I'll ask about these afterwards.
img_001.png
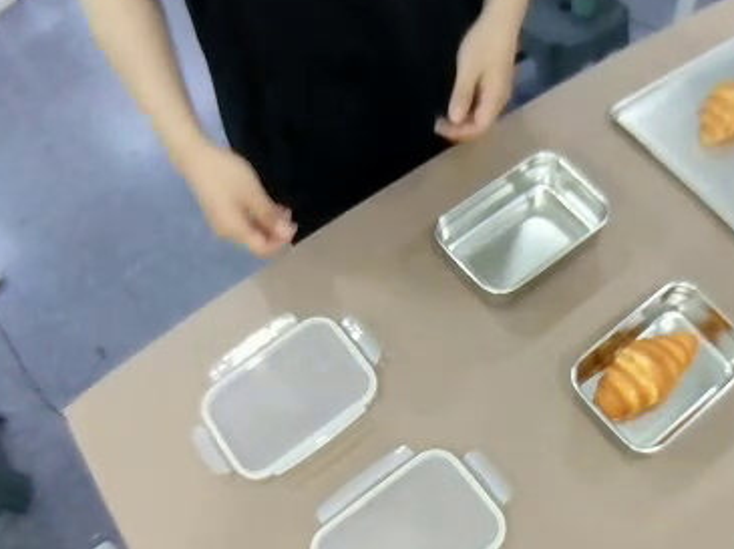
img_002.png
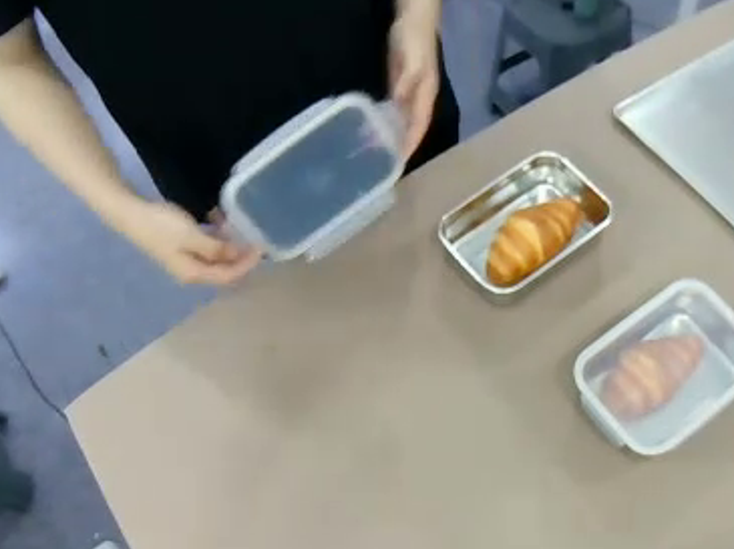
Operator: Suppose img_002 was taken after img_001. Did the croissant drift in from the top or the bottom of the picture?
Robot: the bottom
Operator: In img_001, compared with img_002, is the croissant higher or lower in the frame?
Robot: lower
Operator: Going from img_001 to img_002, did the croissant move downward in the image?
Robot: no
